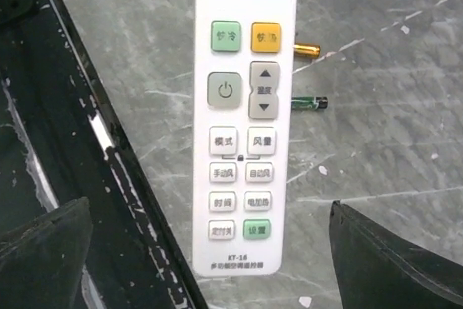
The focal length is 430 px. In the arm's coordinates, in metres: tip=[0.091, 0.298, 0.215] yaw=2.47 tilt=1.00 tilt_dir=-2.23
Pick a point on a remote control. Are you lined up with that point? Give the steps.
Remote control: pixel (239, 119)
Where the gripper would land if lowered straight down: (209, 211)
Gap right in the image ≈ 0.012 m
Gap up in the image ≈ 0.032 m
Image right, in the arm's axes = (cos(yaw), sin(yaw)) = (cos(2.47), sin(2.47)) = (-0.783, 0.622)
Image up, in the arm's axes = (-sin(yaw), cos(yaw)) = (-0.622, -0.783)
Move = gap right × image right + gap up × image up = 0.012 × (-0.783, 0.622) + 0.032 × (-0.622, -0.783) = (-0.029, -0.018) m
Target = tip + move = (0.091, 0.298) + (-0.029, -0.018) = (0.062, 0.280) m
Length of the move = √((-0.029)² + (-0.018)²) = 0.034 m
Lined up (within 0.02 m)? 0.034 ≥ 0.02, so no
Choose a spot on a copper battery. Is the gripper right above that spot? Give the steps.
Copper battery: pixel (307, 49)
Where the gripper would land if lowered straight down: (209, 211)
Gap right in the image ≈ 0.072 m
Gap up in the image ≈ 0.135 m
Image right, in the arm's axes = (cos(yaw), sin(yaw)) = (cos(2.47), sin(2.47)) = (-0.783, 0.622)
Image up, in the arm's axes = (-sin(yaw), cos(yaw)) = (-0.622, -0.783)
Move = gap right × image right + gap up × image up = 0.072 × (-0.783, 0.622) + 0.135 × (-0.622, -0.783) = (-0.140, -0.061) m
Target = tip + move = (0.091, 0.298) + (-0.140, -0.061) = (-0.049, 0.237) m
Length of the move = √((-0.140)² + (-0.061)²) = 0.153 m
Lined up (within 0.02 m)? 0.153 ≥ 0.02, so no
